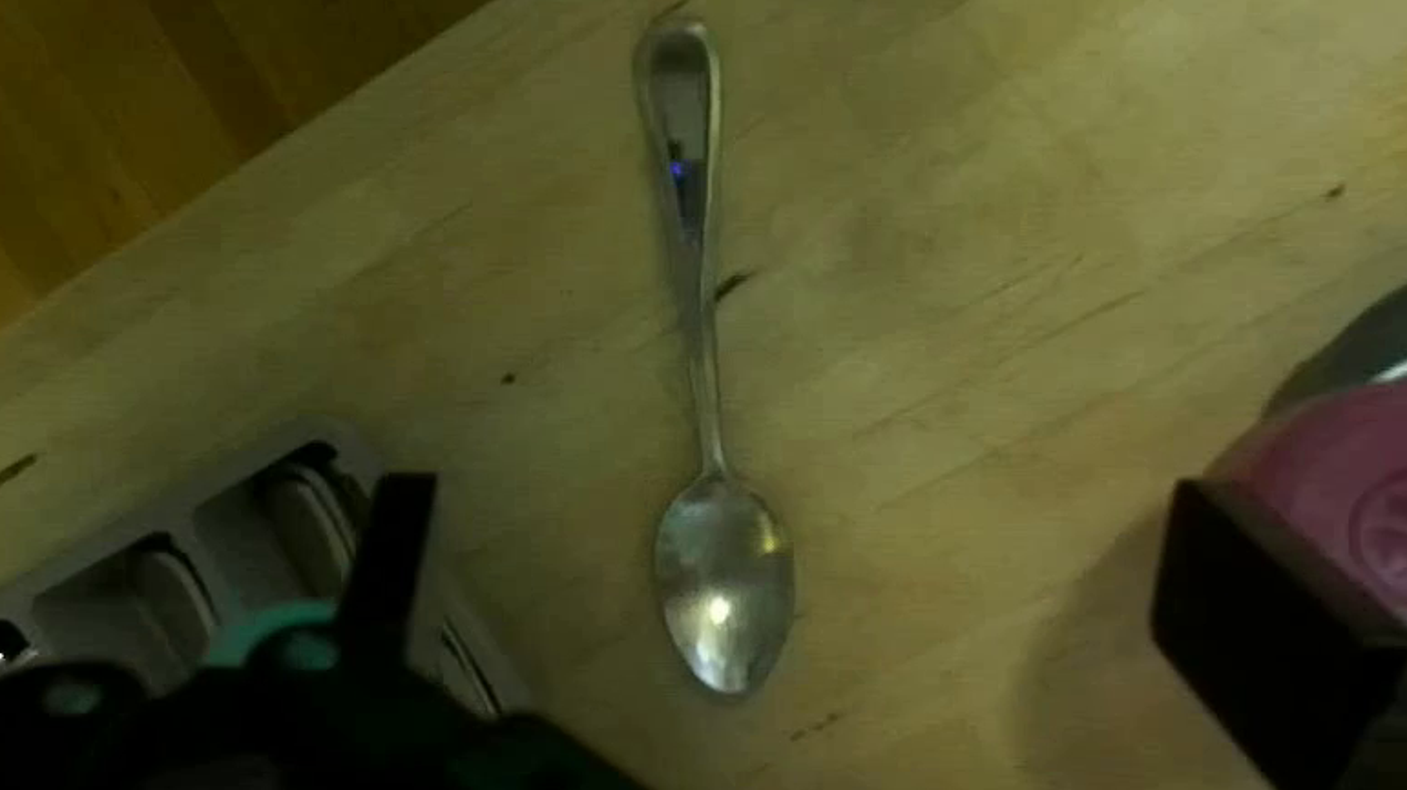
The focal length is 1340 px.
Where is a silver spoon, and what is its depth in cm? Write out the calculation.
Position in the image: (721, 548)
Endpoints: (702, 24), (729, 694)
Size in the image = √((729 - 702)² + (694 - 24)²) = 671 px
Actual size ≈ 19.2 cm
Depth = focal length · actual size / size in the image = 1340 · 19.2 / 671 = 38.3 cm
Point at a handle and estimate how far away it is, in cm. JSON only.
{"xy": [672, 51], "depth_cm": 37.0}
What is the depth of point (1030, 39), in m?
0.357
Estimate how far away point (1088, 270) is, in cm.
37.0
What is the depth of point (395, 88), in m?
0.386
